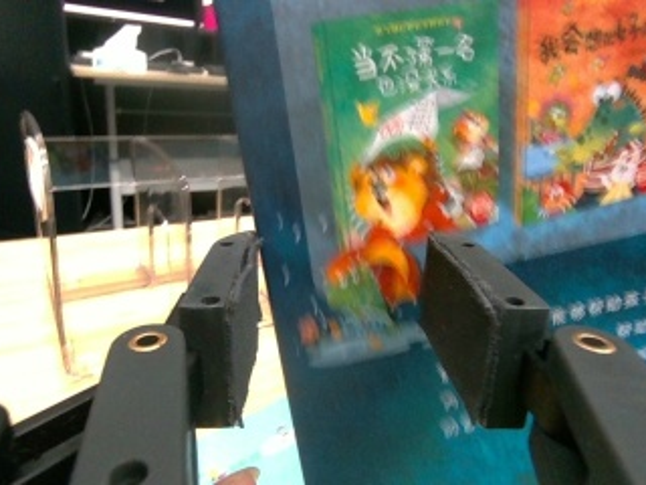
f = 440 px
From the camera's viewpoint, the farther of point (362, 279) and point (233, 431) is point (233, 431).
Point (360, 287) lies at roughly 10.5 centimeters from the camera.
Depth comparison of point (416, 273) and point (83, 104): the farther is point (83, 104).
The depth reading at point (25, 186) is 149.7 centimeters.
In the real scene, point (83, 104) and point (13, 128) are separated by 33.5 centimeters, point to point.
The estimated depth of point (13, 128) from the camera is 141.9 centimeters.
